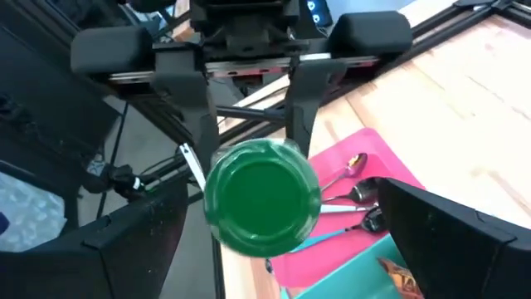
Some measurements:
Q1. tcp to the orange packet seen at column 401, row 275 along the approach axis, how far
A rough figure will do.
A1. 14 cm

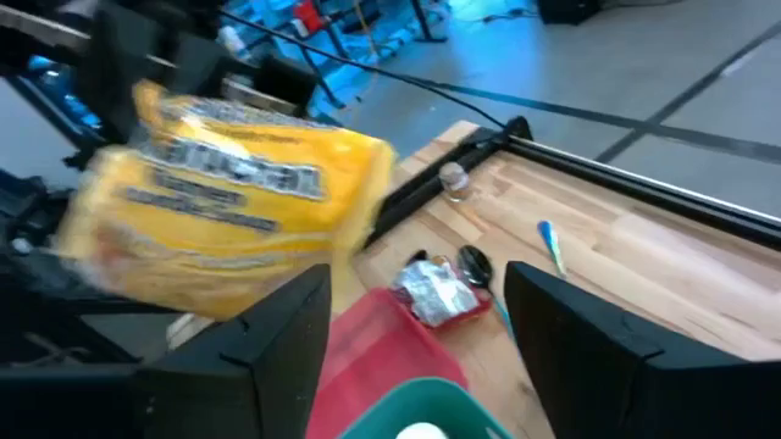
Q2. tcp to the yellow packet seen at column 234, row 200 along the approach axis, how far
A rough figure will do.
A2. 7 cm

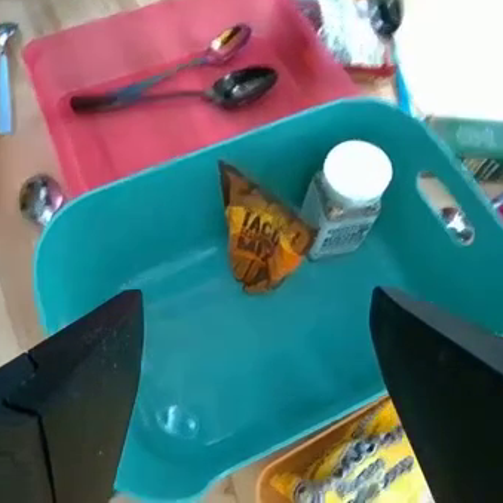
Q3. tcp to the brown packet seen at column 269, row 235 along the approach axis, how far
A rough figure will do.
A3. 22 cm

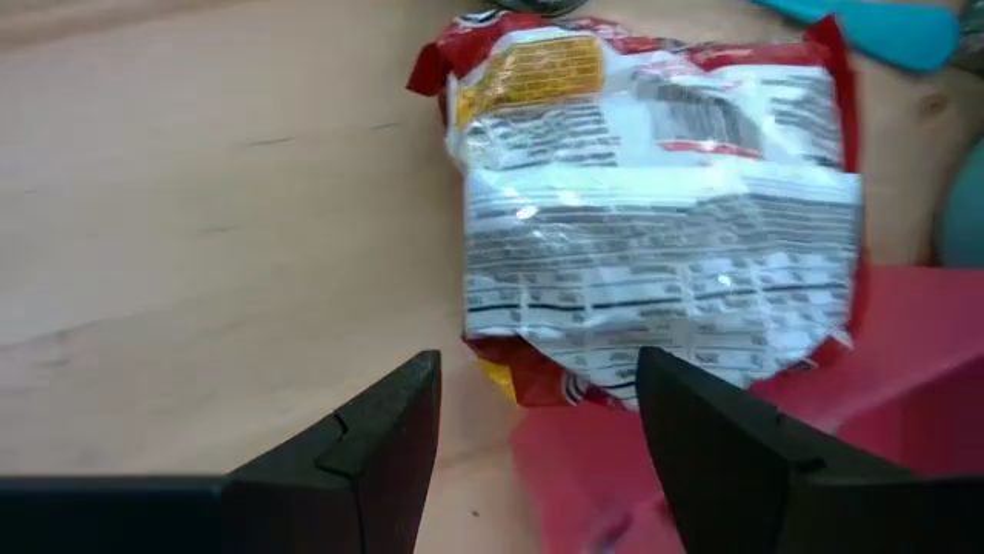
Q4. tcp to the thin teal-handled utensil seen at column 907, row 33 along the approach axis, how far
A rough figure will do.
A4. 10 cm

